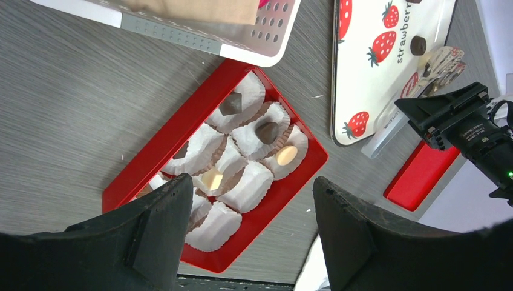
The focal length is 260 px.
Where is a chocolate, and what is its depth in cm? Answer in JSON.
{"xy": [266, 133], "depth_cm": 37.2}
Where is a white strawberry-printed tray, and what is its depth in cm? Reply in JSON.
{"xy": [376, 68], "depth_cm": 44.1}
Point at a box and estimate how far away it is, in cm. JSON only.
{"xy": [198, 107], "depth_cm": 29.0}
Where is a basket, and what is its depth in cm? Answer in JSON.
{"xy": [212, 42], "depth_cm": 22.3}
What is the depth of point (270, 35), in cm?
27.0
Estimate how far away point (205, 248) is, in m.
0.41
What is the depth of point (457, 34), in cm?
50.8
